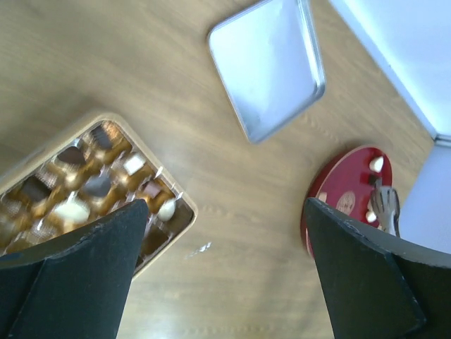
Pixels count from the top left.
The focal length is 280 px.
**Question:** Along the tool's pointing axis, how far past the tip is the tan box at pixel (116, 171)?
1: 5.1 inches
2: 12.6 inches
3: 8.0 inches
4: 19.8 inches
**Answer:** 1

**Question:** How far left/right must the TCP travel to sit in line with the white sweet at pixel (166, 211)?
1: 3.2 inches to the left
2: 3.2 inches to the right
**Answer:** 1

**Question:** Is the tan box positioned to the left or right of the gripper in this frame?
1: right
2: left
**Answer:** 2

